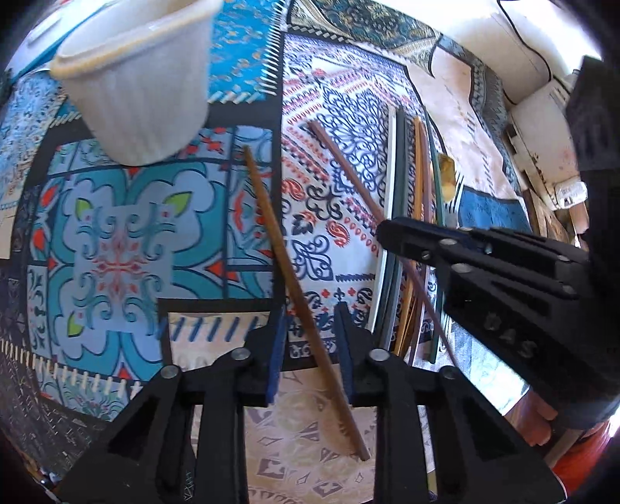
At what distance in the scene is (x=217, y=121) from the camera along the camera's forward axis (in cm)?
14.2

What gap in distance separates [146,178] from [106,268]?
2.40 inches

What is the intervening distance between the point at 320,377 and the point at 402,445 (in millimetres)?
93

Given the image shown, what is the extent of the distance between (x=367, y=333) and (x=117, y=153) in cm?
16.9

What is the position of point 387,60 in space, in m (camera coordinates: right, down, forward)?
(0.105, -0.257, 0.234)

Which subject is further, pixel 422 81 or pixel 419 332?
pixel 422 81

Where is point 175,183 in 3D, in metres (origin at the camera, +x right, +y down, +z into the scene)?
(-0.082, -0.040, 0.124)

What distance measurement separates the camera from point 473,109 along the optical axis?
0.300 meters

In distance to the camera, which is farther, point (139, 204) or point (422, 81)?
point (422, 81)

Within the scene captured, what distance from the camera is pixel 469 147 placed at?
24.1 cm

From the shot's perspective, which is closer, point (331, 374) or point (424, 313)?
point (331, 374)

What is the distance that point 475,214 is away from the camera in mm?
208

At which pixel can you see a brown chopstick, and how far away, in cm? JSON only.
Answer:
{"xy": [288, 279], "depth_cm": 13.4}

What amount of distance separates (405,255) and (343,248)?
0.142ft

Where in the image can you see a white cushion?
(500,55)

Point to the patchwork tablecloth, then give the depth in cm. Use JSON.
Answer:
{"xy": [116, 252], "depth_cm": 10.5}

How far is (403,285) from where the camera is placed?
158 millimetres

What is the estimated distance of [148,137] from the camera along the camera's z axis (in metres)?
0.098

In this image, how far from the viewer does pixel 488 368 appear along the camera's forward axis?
174mm

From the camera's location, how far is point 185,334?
0.110 meters
